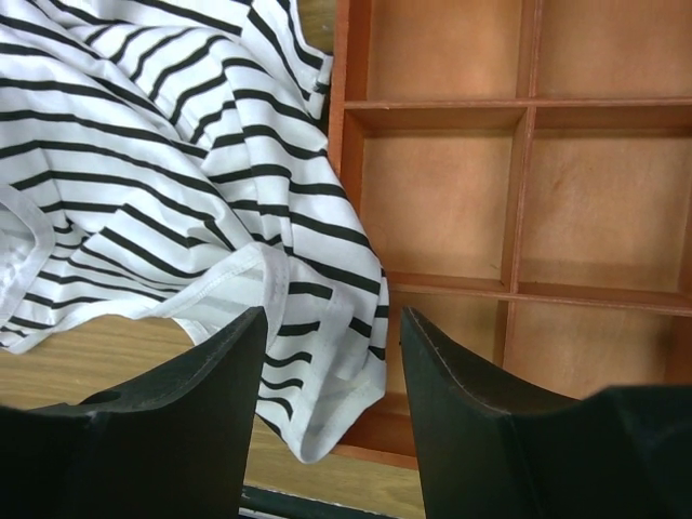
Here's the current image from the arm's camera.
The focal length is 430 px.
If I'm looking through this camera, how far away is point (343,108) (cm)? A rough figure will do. I'd say 20 cm.
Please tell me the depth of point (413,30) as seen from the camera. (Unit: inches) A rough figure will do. 9 in or so.
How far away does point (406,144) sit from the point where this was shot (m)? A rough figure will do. That's 0.24 m.
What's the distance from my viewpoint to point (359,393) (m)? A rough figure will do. The camera is 0.19 m from point (359,393).
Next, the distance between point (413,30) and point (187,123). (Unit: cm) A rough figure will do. The distance is about 13 cm.
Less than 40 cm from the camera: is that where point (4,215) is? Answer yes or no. Yes
